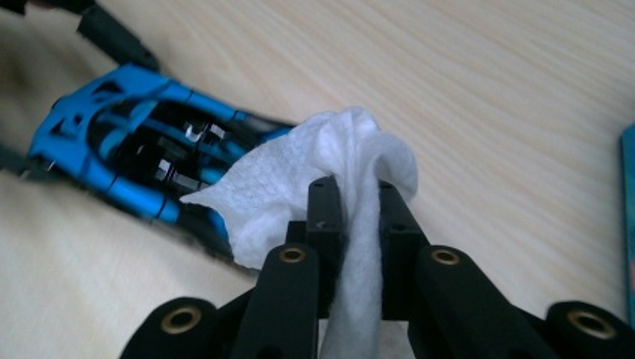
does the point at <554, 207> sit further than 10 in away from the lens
no
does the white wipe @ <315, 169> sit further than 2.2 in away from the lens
yes
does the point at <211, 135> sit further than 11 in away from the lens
no
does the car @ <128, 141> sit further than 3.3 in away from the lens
yes
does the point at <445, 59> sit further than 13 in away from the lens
no
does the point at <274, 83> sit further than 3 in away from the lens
yes
